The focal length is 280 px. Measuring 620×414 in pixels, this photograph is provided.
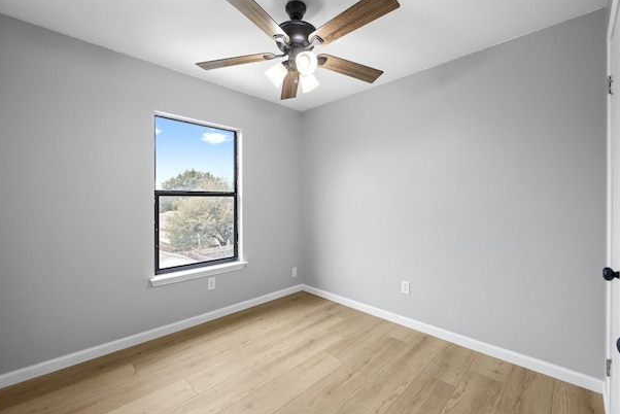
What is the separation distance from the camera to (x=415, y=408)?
5.58ft

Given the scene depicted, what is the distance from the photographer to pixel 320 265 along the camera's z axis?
358cm

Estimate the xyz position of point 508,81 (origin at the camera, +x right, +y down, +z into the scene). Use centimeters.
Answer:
(152, -96, 215)

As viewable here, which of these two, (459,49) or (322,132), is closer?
(459,49)

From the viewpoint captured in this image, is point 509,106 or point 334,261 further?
point 334,261

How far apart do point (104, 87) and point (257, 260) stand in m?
2.19

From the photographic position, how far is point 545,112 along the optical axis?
200 cm

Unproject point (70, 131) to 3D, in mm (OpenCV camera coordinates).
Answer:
(-1806, -571, 2059)

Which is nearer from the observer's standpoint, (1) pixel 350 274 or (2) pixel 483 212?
(2) pixel 483 212

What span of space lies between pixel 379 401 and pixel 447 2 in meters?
2.53

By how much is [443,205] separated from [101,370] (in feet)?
9.96

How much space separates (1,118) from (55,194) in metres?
0.56

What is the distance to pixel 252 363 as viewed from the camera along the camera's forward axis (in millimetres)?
2140

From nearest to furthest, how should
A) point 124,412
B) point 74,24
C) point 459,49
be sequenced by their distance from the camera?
point 124,412 < point 74,24 < point 459,49

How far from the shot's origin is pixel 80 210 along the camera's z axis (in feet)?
6.91

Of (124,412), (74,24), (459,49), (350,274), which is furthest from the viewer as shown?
(350,274)

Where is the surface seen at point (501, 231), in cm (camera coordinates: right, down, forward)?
(150, 19, 220)

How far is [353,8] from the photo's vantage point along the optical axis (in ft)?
4.51

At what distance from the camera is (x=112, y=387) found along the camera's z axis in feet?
6.04

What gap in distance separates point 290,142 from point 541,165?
101 inches

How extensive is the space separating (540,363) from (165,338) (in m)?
3.02

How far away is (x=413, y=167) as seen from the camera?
2703mm

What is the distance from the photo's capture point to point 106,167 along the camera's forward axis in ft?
7.30
